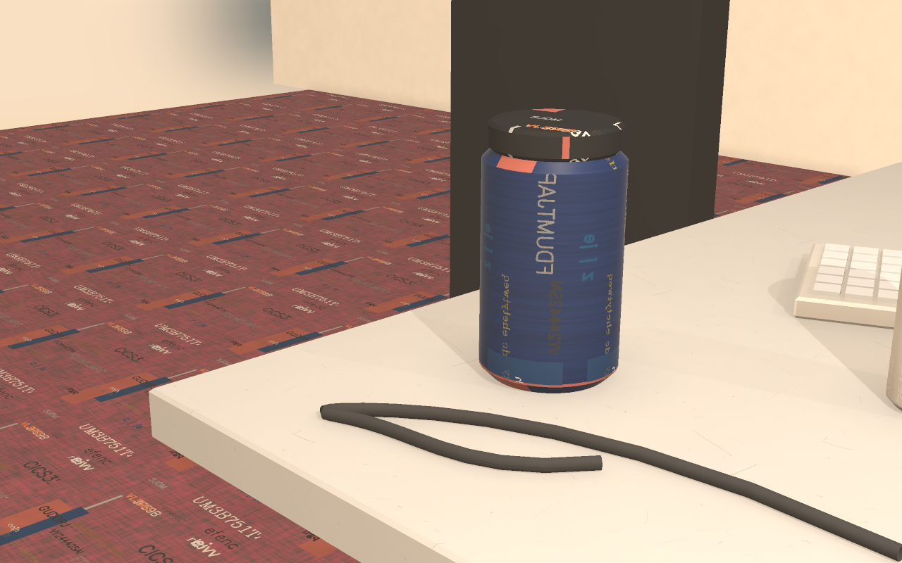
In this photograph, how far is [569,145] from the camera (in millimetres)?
588

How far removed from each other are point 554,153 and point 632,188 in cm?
147.1

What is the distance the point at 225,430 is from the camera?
0.588 m

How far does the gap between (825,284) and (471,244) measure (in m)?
1.614

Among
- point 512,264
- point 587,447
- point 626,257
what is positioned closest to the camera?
point 587,447

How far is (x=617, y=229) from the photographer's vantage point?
2.017ft

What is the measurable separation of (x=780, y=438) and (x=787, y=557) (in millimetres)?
113

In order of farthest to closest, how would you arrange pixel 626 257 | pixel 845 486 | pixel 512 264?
1. pixel 626 257
2. pixel 512 264
3. pixel 845 486

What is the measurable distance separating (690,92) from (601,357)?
1.358 metres

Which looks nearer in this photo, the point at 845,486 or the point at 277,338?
the point at 845,486

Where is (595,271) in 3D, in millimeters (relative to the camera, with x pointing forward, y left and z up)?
(610, -73, 5)

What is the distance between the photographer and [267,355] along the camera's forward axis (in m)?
0.682

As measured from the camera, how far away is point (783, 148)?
437.6cm

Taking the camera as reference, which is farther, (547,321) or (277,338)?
(277,338)

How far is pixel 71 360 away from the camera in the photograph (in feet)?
8.332

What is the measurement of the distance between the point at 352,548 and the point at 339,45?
5.441 m

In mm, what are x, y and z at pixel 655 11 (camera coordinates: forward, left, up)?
(1926, -326, 432)

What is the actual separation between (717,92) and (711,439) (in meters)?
1.445

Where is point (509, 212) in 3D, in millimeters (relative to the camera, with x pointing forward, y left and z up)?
(604, -30, 35)

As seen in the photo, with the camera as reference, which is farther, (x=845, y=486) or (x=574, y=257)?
(x=574, y=257)

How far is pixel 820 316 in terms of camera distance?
73.8cm

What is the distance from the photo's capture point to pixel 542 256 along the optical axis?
603 mm

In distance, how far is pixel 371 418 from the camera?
0.584 m
